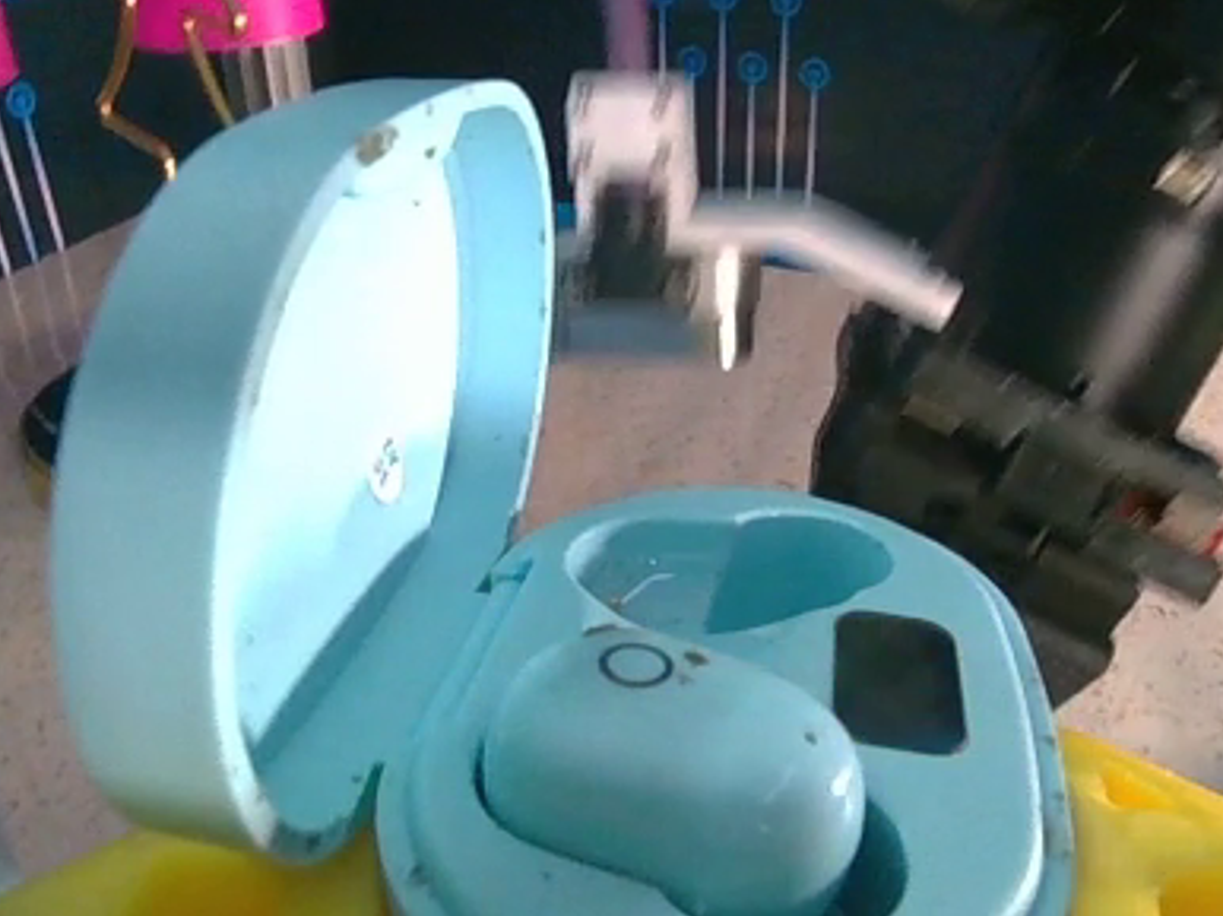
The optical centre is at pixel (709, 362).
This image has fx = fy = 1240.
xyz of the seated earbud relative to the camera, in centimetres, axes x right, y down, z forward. (-0.3, 2.1, 6.7)
